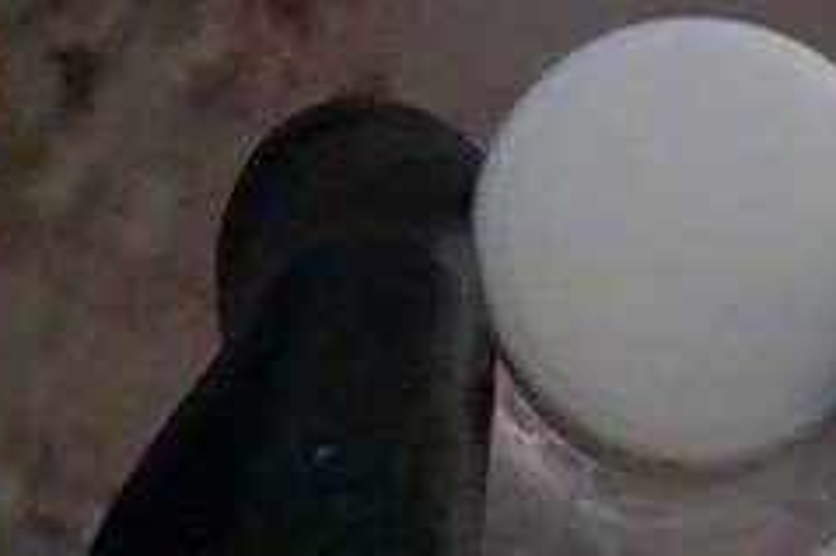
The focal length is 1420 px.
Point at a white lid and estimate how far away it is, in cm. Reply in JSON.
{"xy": [697, 197], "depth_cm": 8.6}
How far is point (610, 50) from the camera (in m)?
0.089
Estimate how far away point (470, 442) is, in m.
0.074
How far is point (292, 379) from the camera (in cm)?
6.9
